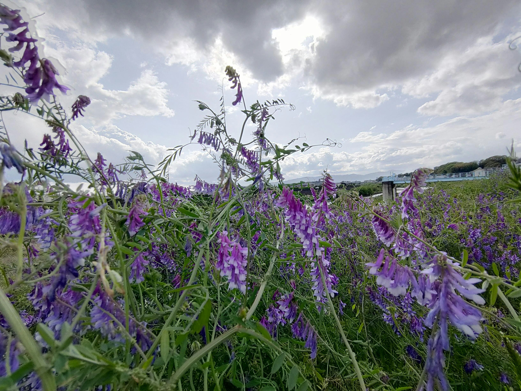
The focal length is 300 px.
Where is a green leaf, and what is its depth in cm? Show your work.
Pixel: (202, 318)
Edges: (194, 332), (210, 301)
Size in the image = √((210 − 194)² + (332 − 301)²) = 35 px
True size ≈ 2.5 cm
Distance = focal length × true size / size in the image = 300 × 2.5 / 35 = 21.4 cm
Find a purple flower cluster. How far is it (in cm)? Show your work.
Pixel: (308, 242)
Edges: (285, 187), (331, 295)
Size in the image = √((331 − 285)² + (295 − 187)²) = 117 px
True size ≈ 14.0 cm
Distance = focal length × true size / size in the image = 300 × 14.0 / 117 = 35.9 cm
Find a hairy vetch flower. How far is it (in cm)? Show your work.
Pixel: (232, 262)
Edges: (224, 231), (245, 294)
Size in the image = √((245 − 224)² + (294 − 231)²) = 66 px
True size ≈ 6.4 cm
Distance = focal length × true size / size in the image = 300 × 6.4 / 66 = 29.1 cm
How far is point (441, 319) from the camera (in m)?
0.23
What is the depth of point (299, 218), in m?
0.35
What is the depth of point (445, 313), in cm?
22.9
